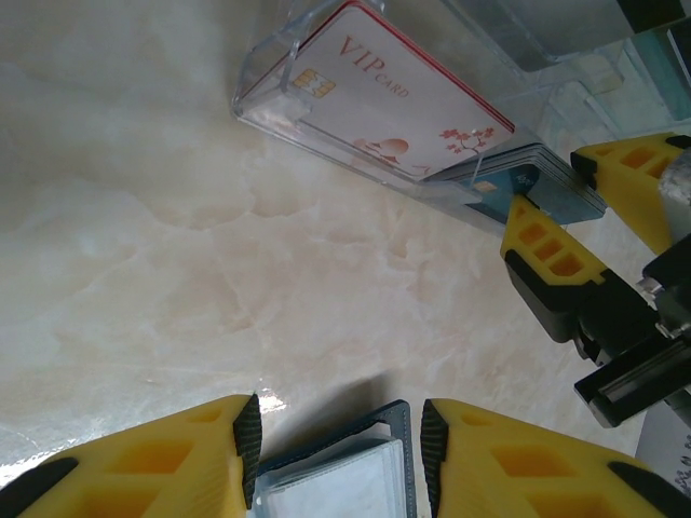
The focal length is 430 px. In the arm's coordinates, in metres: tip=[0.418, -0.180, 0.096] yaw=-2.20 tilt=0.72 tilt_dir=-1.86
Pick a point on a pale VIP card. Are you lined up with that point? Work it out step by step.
Pale VIP card: pixel (384, 99)
Going straight down, the gripper lands at: (201, 317)
Error right in the image ≈ 0.050 m
Error up in the image ≈ 0.075 m
Image right, in the arm's axes = (cos(yaw), sin(yaw)) = (cos(-2.20), sin(-2.20)) = (-0.589, -0.808)
Image up, in the arm's axes = (-sin(yaw), cos(yaw)) = (0.808, -0.589)
Move = error right × image right + error up × image up = 0.050 × (-0.589, -0.808) + 0.075 × (0.808, -0.589) = (0.031, -0.085) m
Target = tip + move = (0.418, -0.180) + (0.031, -0.085) = (0.449, -0.265) m
Distance to move = √(0.031² + (-0.085)²) = 0.090 m
Lined up (within 0.02 m)? 0.090 ≥ 0.02, so no
